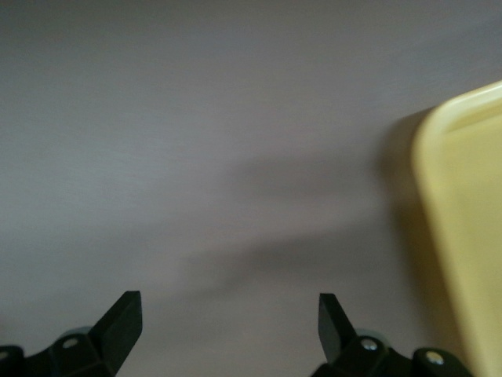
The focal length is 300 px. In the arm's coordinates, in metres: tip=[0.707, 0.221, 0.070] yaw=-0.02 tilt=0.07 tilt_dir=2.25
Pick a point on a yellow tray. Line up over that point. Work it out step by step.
Yellow tray: at (457, 143)
Spot straight below the gripper: (242, 260)
Error right in the image ≈ 0.163 m
Error up in the image ≈ 0.089 m
Image right, in the arm's axes = (cos(yaw), sin(yaw)) = (cos(-0.02), sin(-0.02)) = (1.000, -0.020)
Image up, in the arm's axes = (-sin(yaw), cos(yaw)) = (0.020, 1.000)
Move = error right × image right + error up × image up = 0.163 × (1.000, -0.020) + 0.089 × (0.020, 1.000) = (0.165, 0.086) m
New position = tip + move = (0.707, 0.221) + (0.165, 0.086) = (0.872, 0.307) m
Distance to move = √(0.165² + 0.086²) = 0.186 m
Lined up already (within 0.02 m)? 0.186 ≥ 0.02, so no
